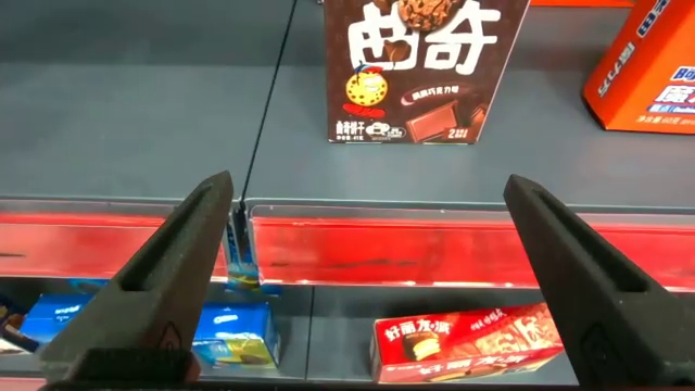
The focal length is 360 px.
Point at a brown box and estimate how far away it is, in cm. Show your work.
Position in the image: (422, 65)
Endpoints: (327, 72), (503, 72)
Apparent size = 503 - 327 = 176 px
Actual size ≈ 9.2 cm
Distance = focal length × actual size / apparent size = 360 × 9.2 / 176 = 18.8 cm
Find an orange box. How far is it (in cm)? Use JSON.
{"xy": [646, 65], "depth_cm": 20.0}
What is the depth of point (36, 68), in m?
0.267
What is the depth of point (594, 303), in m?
0.078
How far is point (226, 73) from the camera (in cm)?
26.6
